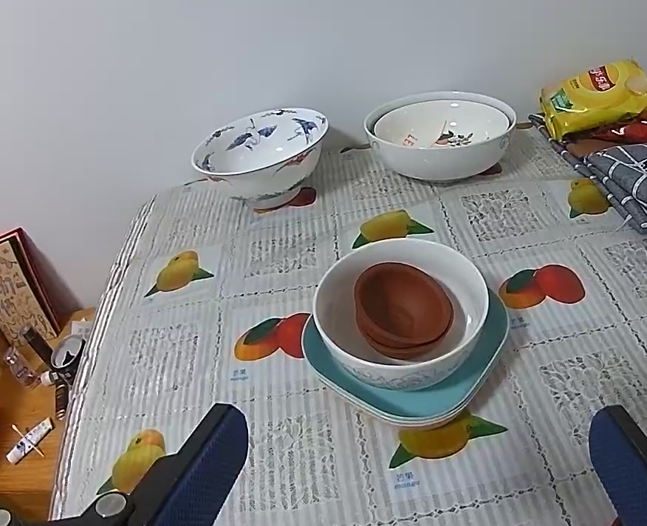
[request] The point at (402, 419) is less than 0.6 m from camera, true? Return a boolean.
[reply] true
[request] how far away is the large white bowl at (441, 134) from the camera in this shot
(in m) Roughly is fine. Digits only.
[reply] 0.62
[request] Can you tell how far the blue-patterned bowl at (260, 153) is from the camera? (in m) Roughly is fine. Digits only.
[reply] 0.63
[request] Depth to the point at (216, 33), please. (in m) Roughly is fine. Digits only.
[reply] 0.57
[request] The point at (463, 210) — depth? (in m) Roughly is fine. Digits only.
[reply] 0.49
